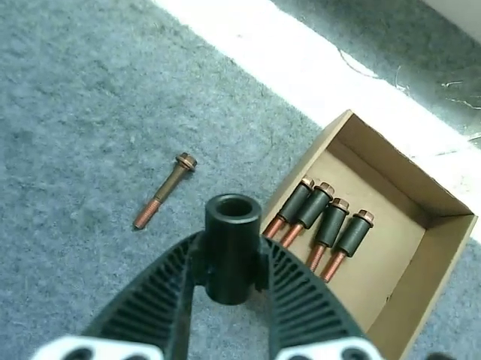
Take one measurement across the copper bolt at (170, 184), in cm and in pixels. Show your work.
Physical size ≈ 7.3 cm
Edge pixels: (143, 227), (190, 155)
Size in pixels = sqrt((190 - 143)^2 + (227 - 155)^2) = 86 px
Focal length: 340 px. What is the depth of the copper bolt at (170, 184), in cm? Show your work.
Distance from the camera = focal length * physical size / size in pixels = 340 * 7.3 / 86 = 28.9 cm
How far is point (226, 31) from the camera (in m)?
0.340
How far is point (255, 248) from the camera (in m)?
0.113
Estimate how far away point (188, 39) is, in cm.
32.9
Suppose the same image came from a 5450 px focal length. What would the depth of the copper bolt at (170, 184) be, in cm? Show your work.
Distance from the camera = focal length * physical size / size in pixels = 5450 * 7.3 / 86 = 462.6 cm
